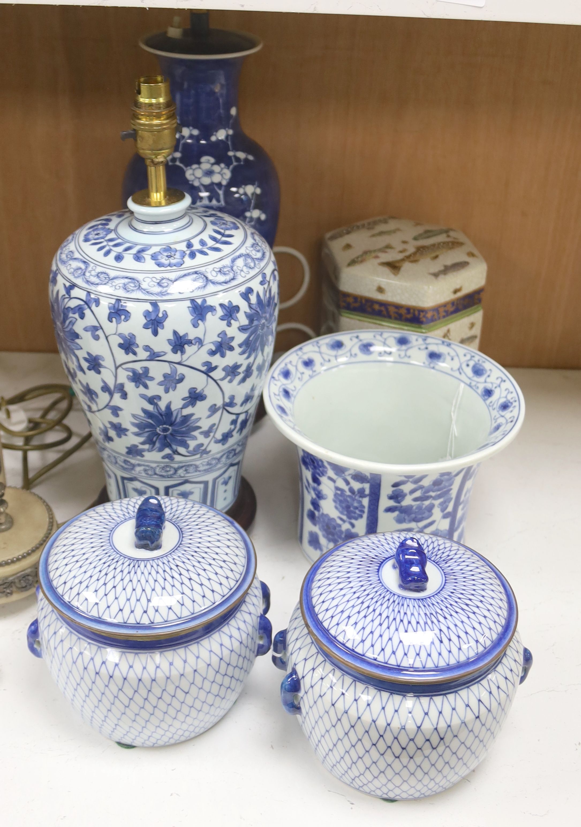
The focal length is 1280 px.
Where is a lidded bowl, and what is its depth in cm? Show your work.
Pixel: (401, 661)
Endpoints: (387, 797), (416, 534)
Apparent size = sqrt((416 - 387)^2 + (797 - 534)^2) = 265 px
Real size ≈ 18.4 cm
Distance = focal length * real size / apparent size = 1280 * 18.4 / 265 = 88.9 cm
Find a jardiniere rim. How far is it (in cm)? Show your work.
Pixel: (390, 350)
Endpoints: (268, 377), (524, 402)
Apparent size = sqrt((524 - 268)^2 + (402 - 377)^2) = 257 px
Real size ≈ 22.7 cm
Distance = focal length * real size / apparent size = 1280 * 22.7 / 257 = 113.1 cm
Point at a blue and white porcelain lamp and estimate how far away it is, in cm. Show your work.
Pixel: (165, 331)
Endpoints: (149, 79), (182, 496)
Apparent size = sqrt((182 - 149)^2 + (496 - 79)^2) = 418 px
Real size ≈ 33.4 cm
Distance = focal length * real size / apparent size = 1280 * 33.4 / 418 = 102.3 cm
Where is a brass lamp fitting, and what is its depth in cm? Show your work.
Pixel: (155, 137)
Endpoints: (151, 74), (158, 205)
Apparent size = sqrt((158 - 151)^2 + (205 - 74)^2) = 131 px
Real size ≈ 10.3 cm
Distance = focal length * real size / apparent size = 1280 * 10.3 / 131 = 100.6 cm
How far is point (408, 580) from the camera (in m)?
0.893
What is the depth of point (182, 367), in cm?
100.8
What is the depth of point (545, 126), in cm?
129.6
